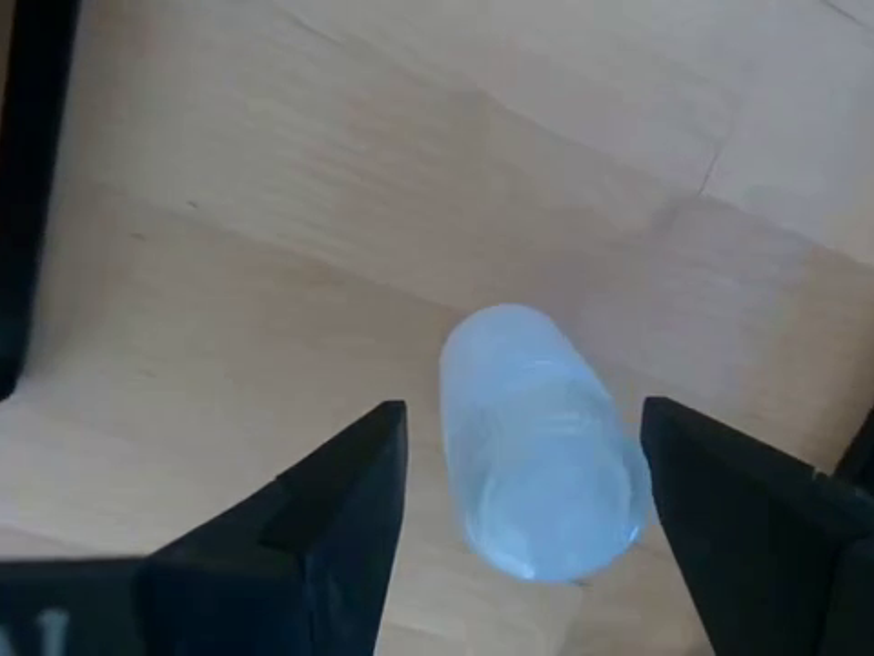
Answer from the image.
**Question:** How far apart are the fingertips and the bottle in centimetres? Number only.
**Answer:** 1.6

